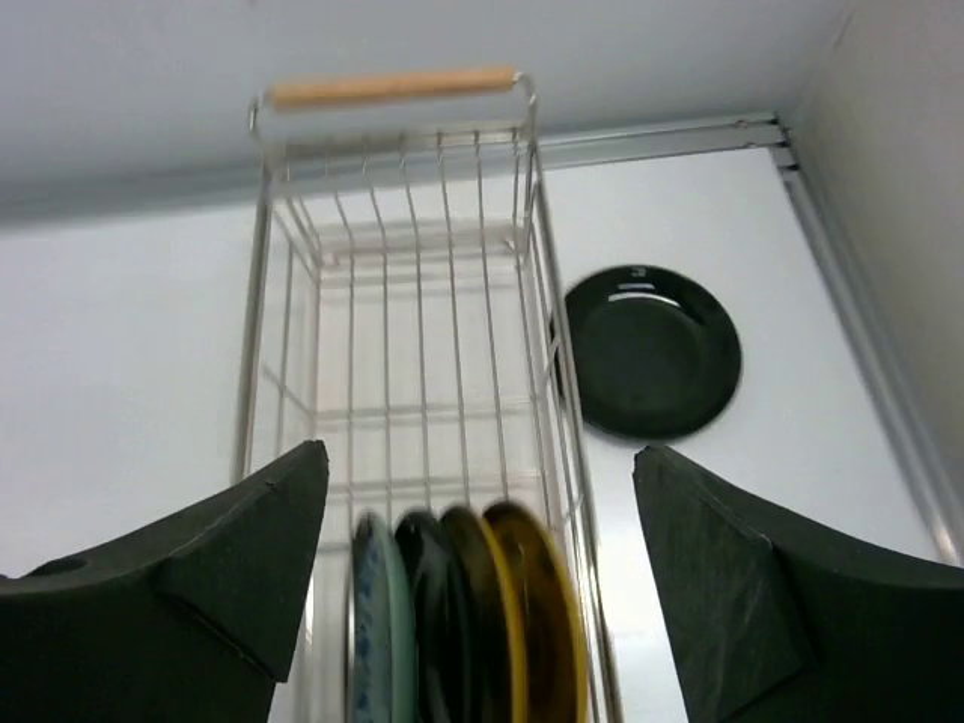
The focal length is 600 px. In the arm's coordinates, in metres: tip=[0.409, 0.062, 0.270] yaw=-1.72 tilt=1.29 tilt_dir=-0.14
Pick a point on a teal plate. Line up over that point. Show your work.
Teal plate: pixel (377, 633)
Where the gripper would land: (496, 540)
Offset right in the picture ≈ -0.052 m
Offset up in the picture ≈ -0.039 m
Picture right, in the arm's axes = (cos(yaw), sin(yaw)) = (cos(-1.72), sin(-1.72)) = (-0.149, -0.989)
Picture up, in the arm's axes = (-sin(yaw), cos(yaw)) = (0.989, -0.149)
Move = offset right × picture right + offset up × picture up = -0.052 × (-0.149, -0.989) + (-0.039) × (0.989, -0.149) = (-0.031, 0.057) m
Goal = tip + move = (0.409, 0.062) + (-0.031, 0.057) = (0.378, 0.119) m
Length of the move = √((-0.031)² + 0.057²) = 0.065 m
Lined up before the move (within 0.02 m)? 0.065 ≥ 0.02, so no
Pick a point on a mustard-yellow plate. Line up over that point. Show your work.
Mustard-yellow plate: pixel (543, 633)
Where the gripper would land: (496, 540)
Offset right in the picture ≈ 0.020 m
Offset up in the picture ≈ -0.040 m
Picture right, in the arm's axes = (cos(yaw), sin(yaw)) = (cos(-1.72), sin(-1.72)) = (-0.149, -0.989)
Picture up, in the arm's axes = (-sin(yaw), cos(yaw)) = (0.989, -0.149)
Move = offset right × picture right + offset up × picture up = 0.020 × (-0.149, -0.989) + (-0.040) × (0.989, -0.149) = (-0.043, -0.014) m
Goal = tip + move = (0.409, 0.062) + (-0.043, -0.014) = (0.366, 0.048) m
Length of the move = √((-0.043)² + (-0.014)²) = 0.045 m
Lined up before the move (within 0.02 m)? 0.045 ≥ 0.02, so no
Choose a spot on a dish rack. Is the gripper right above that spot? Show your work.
Dish rack: pixel (393, 86)
Where the gripper would land: (496, 540)
Offset right in the picture ≈ -0.056 m
Offset up in the picture ≈ 0.258 m
Picture right, in the arm's axes = (cos(yaw), sin(yaw)) = (cos(-1.72), sin(-1.72)) = (-0.149, -0.989)
Picture up, in the arm's axes = (-sin(yaw), cos(yaw)) = (0.989, -0.149)
Move = offset right × picture right + offset up × picture up = -0.056 × (-0.149, -0.989) + 0.258 × (0.989, -0.149) = (0.264, 0.017) m
Goal = tip + move = (0.409, 0.062) + (0.264, 0.017) = (0.673, 0.079) m
Length of the move = √(0.264² + 0.017²) = 0.265 m
Lined up (within 0.02 m)? 0.265 ≥ 0.02, so no
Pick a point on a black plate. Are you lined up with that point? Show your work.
Black plate: pixel (430, 627)
Where the gripper would land: (496, 540)
Offset right in the picture ≈ -0.029 m
Offset up in the picture ≈ -0.037 m
Picture right, in the arm's axes = (cos(yaw), sin(yaw)) = (cos(-1.72), sin(-1.72)) = (-0.149, -0.989)
Picture up, in the arm's axes = (-sin(yaw), cos(yaw)) = (0.989, -0.149)
Move = offset right × picture right + offset up × picture up = -0.029 × (-0.149, -0.989) + (-0.037) × (0.989, -0.149) = (-0.032, 0.034) m
Goal = tip + move = (0.409, 0.062) + (-0.032, 0.034) = (0.377, 0.096) m
Length of the move = √((-0.032)² + 0.034²) = 0.047 m
Lined up (within 0.02 m)? 0.047 ≥ 0.02, so no
